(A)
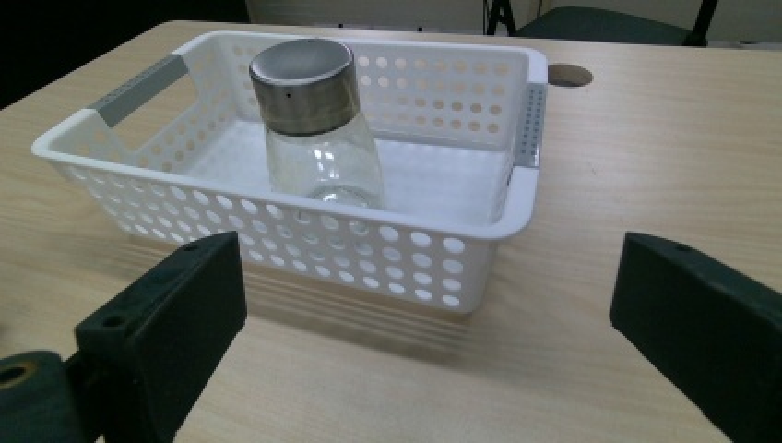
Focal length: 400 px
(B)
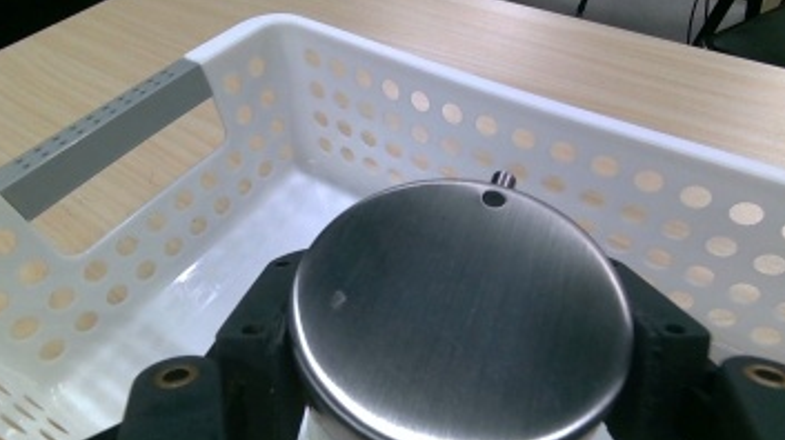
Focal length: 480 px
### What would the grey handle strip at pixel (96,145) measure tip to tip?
About 7.8 centimetres

